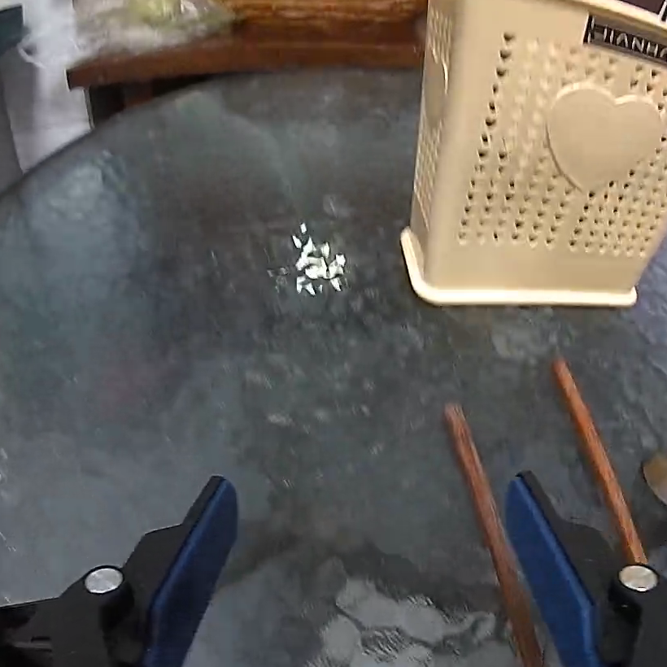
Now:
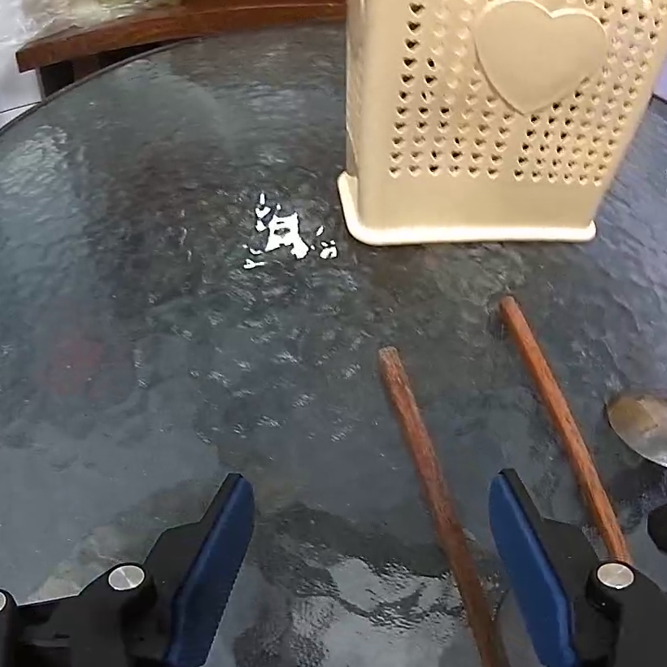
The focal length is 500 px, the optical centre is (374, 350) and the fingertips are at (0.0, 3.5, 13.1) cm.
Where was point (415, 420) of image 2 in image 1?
[478, 473]
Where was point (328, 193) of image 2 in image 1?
[384, 244]
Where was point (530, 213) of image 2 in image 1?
[581, 280]
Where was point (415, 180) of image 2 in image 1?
[480, 246]
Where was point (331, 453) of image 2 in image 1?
[398, 498]
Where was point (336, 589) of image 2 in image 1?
[396, 623]
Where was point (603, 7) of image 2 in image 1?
[662, 94]
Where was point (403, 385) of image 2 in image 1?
[468, 439]
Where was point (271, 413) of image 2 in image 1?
[335, 456]
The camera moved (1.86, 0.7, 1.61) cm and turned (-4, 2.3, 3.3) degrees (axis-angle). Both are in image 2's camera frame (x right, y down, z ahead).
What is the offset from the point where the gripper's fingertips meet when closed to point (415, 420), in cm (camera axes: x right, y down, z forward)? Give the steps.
Same point in image 1: (478, 473)
Lens distortion: too large to triangulate
Depth ≈ 16.6 cm
Right of the camera = (x - centre x) × depth / focal length = (415 - 374) × 16.6 / 500 = 1.4 cm
Down from the camera = (y - centre y) × depth / focal length = (420 - 350) × 16.6 / 500 = 2.3 cm
Offset = (right, down, depth) - fingertips = (1.4, 2.3, 16.6) - (0.0, 3.5, 13.1) = (1.4, -1.2, 3.5) cm
Between the fingers? no
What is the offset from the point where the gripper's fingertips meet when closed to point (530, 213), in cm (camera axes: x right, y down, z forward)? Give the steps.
Same point in image 1: (581, 280)
Lens distortion: too large to triangulate
Depth ≈ 22.9 cm
Right of the camera ≈ 7.6 cm
Down from the camera ≈ -6.7 cm
Offset = (right, down, depth) - fingertips = (7.6, -6.7, 22.9) - (0.0, 3.5, 13.1) = (7.6, -10.2, 9.8) cm
Between the fingers? no
